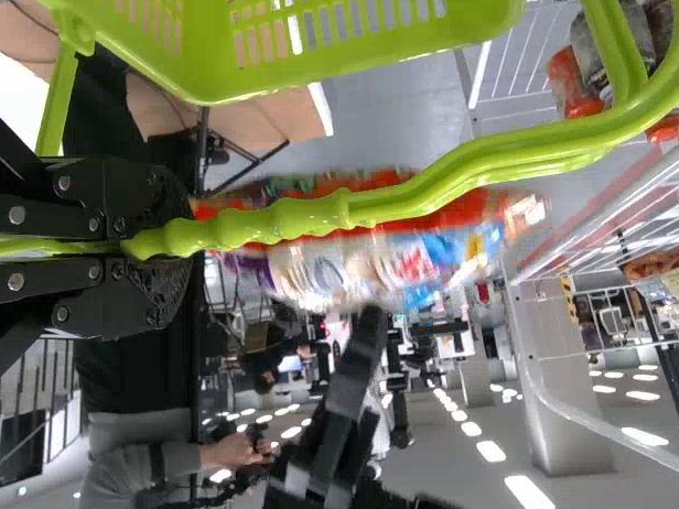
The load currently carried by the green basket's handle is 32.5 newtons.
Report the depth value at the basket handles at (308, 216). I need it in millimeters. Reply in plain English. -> 150 mm from the camera.
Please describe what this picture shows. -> The picture shows a black robotic gripper holding the handle of a green plastic basket, with a blurred, colorful package behind it and a person, wire racks and other equipment in a large indoor space.
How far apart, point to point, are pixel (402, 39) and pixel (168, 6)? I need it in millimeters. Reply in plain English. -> Approximately 181 mm.
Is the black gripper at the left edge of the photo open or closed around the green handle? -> Closed around the handle
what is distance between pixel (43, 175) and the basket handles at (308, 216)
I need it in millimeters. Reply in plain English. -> About 83 mm.
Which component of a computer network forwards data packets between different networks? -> A router
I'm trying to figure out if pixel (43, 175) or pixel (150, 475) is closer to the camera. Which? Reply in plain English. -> Pixel (43, 175) is closer to the camera.
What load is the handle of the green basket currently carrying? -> 32.5 newtons
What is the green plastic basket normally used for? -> It is normally used for carrying items, such as goods selected while shopping.
